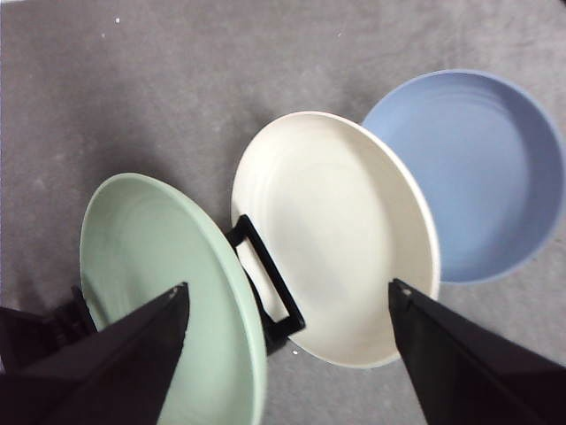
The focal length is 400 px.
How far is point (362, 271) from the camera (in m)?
0.322
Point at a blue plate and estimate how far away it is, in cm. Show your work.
Pixel: (480, 146)
Edges: (432, 73), (527, 259)
Apparent span = sqrt((527 - 432)^2 + (259 - 73)^2) = 209 px
Physical span ≈ 18.3 cm
Depth = focal length * physical span / apparent span = 400 * 18.3 / 209 = 35.0 cm
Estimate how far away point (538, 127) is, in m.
0.342
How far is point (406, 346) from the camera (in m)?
0.119
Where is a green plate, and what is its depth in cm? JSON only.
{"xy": [148, 239], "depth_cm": 28.8}
